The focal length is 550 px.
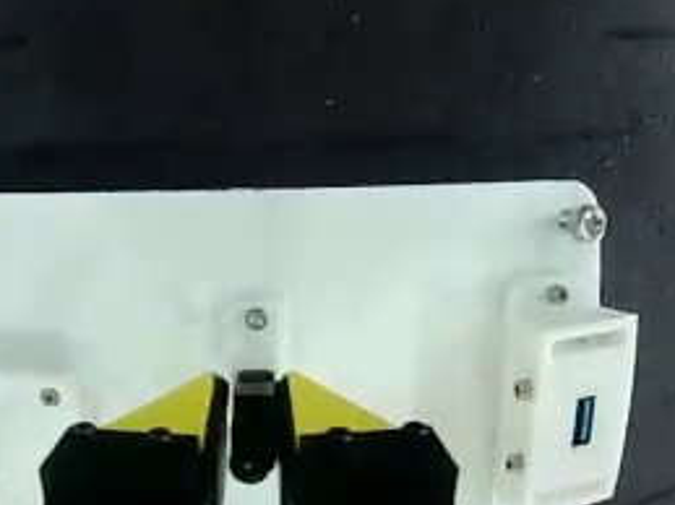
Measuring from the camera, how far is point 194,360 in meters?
0.13

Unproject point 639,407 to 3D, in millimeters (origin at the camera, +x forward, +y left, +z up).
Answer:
(156, -99, -53)

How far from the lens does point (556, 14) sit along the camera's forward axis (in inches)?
5.63

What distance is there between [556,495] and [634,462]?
59 mm

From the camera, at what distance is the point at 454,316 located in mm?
135

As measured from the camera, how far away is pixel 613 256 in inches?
5.92

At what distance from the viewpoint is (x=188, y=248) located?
0.409 ft

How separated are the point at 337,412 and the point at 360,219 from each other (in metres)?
0.05

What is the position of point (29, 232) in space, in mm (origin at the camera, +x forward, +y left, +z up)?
(118, 74, 3)

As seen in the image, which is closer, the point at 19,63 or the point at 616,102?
the point at 19,63

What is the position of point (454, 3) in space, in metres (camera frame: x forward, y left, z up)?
(0.138, -0.034, 0.067)

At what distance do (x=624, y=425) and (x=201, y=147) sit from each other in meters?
0.13

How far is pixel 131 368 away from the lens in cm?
12.4

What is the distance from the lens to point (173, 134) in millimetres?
129

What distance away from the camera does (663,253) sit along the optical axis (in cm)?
15.4

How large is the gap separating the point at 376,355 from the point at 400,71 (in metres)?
0.07

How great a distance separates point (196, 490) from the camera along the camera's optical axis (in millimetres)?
73

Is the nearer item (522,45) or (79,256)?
(79,256)

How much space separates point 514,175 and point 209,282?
84 mm

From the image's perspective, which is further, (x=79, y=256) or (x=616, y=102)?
(x=616, y=102)

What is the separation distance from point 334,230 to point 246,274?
0.02m
